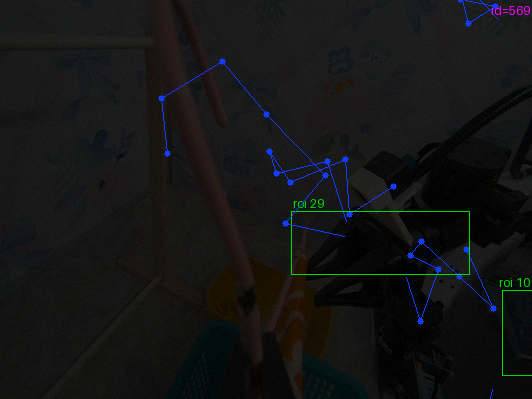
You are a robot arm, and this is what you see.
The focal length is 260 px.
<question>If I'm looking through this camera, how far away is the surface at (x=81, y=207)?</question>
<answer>~64.4cm</answer>
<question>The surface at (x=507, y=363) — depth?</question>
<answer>~59.4cm</answer>
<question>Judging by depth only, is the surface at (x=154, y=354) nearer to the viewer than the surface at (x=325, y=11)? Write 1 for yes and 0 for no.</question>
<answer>1</answer>
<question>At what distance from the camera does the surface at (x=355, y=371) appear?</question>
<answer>~51.8cm</answer>
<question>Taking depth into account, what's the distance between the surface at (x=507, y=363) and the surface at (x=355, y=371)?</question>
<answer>~36.1cm</answer>
